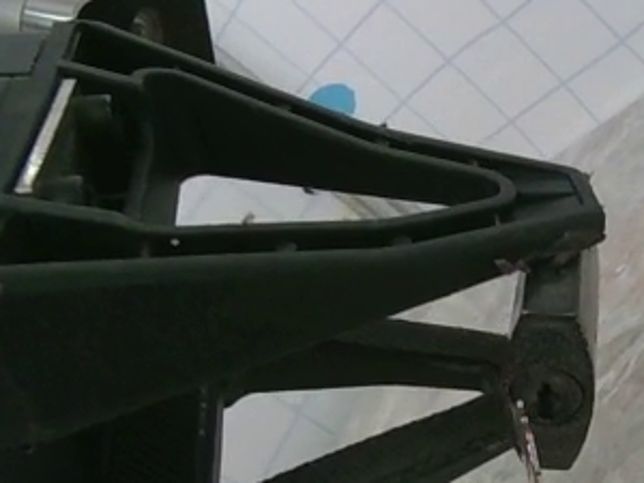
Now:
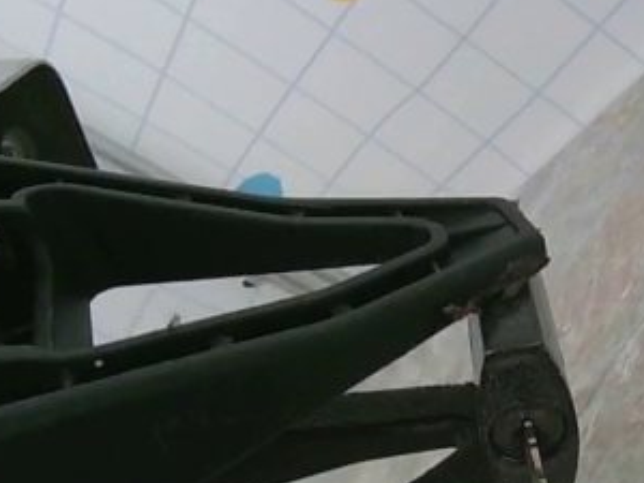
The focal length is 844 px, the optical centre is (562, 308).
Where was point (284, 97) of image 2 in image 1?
[372, 10]
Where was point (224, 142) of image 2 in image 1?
[306, 47]
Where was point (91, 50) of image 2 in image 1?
out of view
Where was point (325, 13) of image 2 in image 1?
out of view
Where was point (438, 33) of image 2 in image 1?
out of view
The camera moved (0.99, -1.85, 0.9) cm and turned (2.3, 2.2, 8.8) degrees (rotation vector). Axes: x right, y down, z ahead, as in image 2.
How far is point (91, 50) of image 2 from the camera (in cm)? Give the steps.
In image 1: out of view, so can't triangulate
Estimated depth: about 70.7 cm
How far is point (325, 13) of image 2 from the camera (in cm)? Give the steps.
In image 1: out of view, so can't triangulate
Estimated depth: about 65.0 cm
